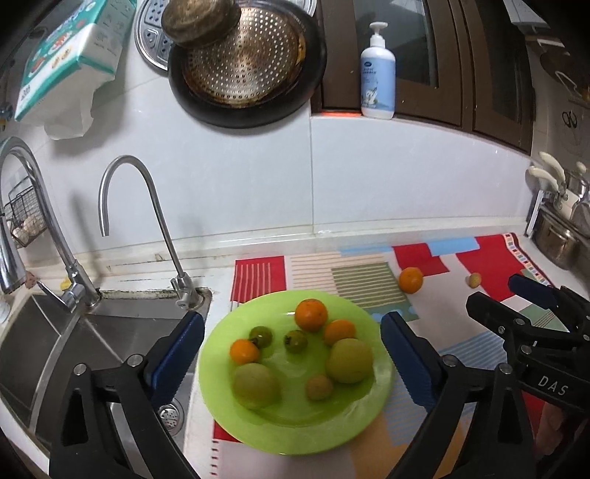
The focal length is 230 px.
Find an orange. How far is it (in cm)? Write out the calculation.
Location: (310, 311)
Opposite edges: (299, 327), (321, 302)
Size in the image = sqrt((321 - 299)^2 + (327 - 302)^2) = 33 px
Actual size ≈ 4.0 cm
Distance = focal length * actual size / size in the image = 230 * 4.0 / 33 = 27.9 cm
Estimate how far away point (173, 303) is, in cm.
35.3
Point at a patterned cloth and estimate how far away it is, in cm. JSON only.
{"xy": [363, 275], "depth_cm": 36.7}
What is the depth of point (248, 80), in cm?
22.6
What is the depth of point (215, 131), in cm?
29.6
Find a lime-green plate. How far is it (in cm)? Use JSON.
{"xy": [298, 425], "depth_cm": 17.3}
